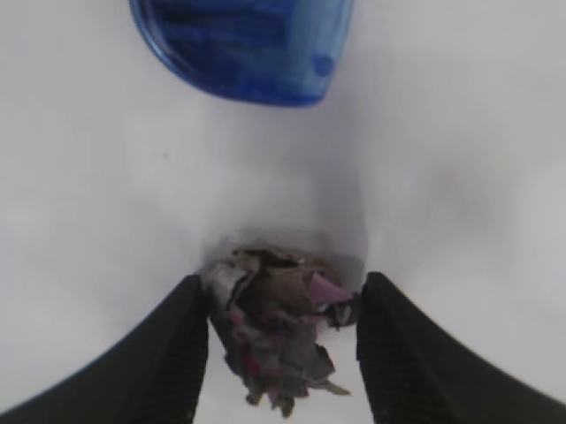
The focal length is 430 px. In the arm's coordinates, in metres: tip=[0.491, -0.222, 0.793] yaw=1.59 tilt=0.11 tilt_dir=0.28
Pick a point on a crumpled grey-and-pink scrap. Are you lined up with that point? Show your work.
Crumpled grey-and-pink scrap: at (282, 341)
Spot straight below the gripper: (280, 285)
Error right in the image ≈ 0.000 m
Error up in the image ≈ 0.002 m
Image right, in the arm's axes = (cos(yaw), sin(yaw)) = (cos(1.59), sin(1.59)) = (-0.019, 1.000)
Image up, in the arm's axes = (-sin(yaw), cos(yaw)) = (-1.000, -0.019)
Move = error right * image right + error up * image up = 0.000 * (-0.019, 1.000) + 0.002 * (-1.000, -0.019) = (-0.002, 0.000) m
New position = tip + move = (0.491, -0.222) + (-0.002, 0.000) = (0.489, -0.222) m
Distance to move = sqrt((-0.002)^2 + 0.000^2) = 0.002 m
Lined up (within 0.02 m)? 0.002 < 0.02, so yes
